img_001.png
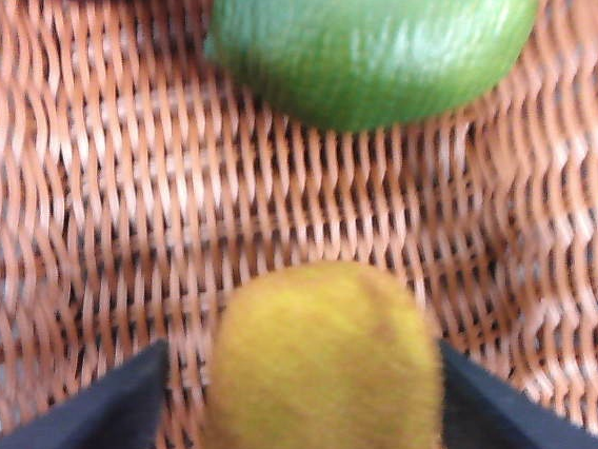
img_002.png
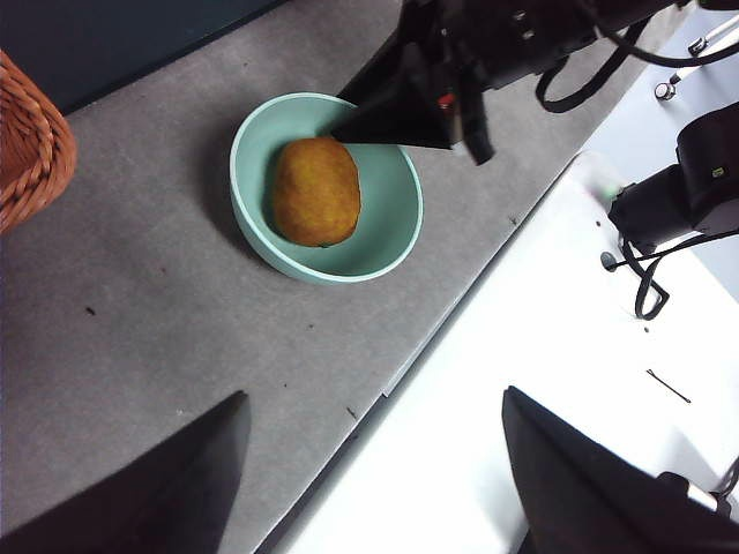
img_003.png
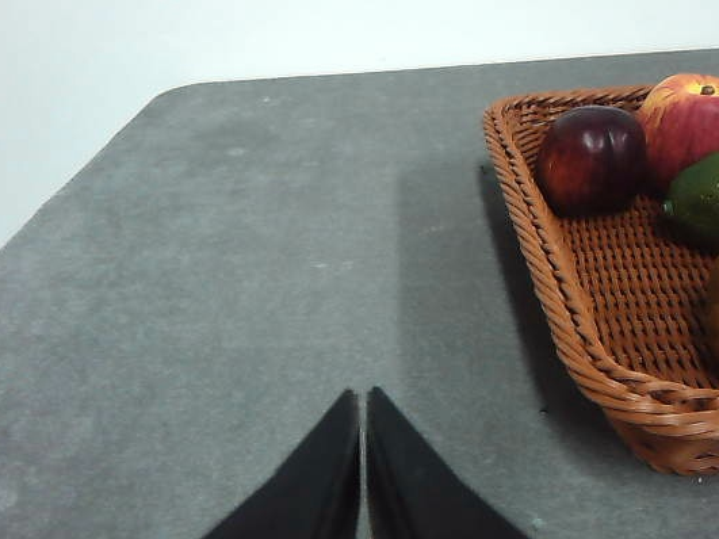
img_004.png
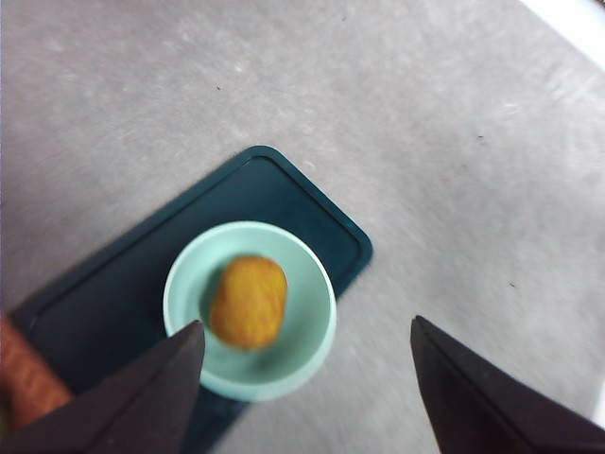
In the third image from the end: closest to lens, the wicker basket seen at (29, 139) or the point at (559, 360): wicker basket seen at (29, 139)
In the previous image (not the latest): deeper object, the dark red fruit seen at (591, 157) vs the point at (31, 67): point at (31, 67)
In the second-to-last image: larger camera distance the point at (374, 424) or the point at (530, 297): point at (530, 297)
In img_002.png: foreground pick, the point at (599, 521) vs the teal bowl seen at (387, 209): point at (599, 521)
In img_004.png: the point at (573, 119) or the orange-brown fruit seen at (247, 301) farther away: point at (573, 119)
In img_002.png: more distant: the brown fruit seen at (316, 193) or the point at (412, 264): point at (412, 264)
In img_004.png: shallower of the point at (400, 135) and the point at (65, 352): point at (65, 352)
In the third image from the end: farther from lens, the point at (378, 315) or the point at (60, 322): point at (378, 315)
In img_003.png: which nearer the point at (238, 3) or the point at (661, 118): point at (661, 118)
